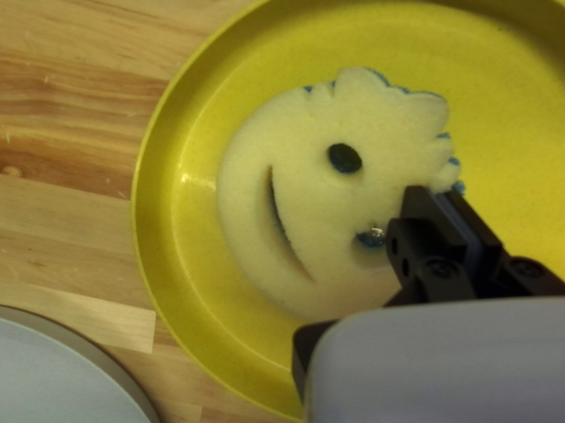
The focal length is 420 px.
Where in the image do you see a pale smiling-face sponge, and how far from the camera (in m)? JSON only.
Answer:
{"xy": [309, 149], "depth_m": 0.165}

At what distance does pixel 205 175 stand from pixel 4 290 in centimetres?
15.7

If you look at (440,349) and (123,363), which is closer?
(440,349)

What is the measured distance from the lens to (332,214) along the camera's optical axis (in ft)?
0.555

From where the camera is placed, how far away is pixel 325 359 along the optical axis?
0.075m

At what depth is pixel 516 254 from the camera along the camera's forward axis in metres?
0.228

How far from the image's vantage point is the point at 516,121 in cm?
20.5

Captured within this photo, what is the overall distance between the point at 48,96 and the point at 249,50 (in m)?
0.109

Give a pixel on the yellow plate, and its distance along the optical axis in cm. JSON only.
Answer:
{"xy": [179, 212], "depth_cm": 22.8}

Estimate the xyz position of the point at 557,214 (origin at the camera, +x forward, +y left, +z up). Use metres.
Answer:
(0.219, -0.137, -0.002)

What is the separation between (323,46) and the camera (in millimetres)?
198

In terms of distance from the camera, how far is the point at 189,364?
10.66 inches

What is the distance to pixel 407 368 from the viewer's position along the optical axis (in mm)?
70

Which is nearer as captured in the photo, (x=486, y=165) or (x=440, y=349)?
(x=440, y=349)

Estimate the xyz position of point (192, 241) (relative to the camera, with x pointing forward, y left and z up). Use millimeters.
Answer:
(234, 51, -17)

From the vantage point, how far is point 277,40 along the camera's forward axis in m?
0.196

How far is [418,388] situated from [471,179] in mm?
171

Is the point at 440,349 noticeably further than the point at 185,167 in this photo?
No

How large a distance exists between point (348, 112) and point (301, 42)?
0.061 metres
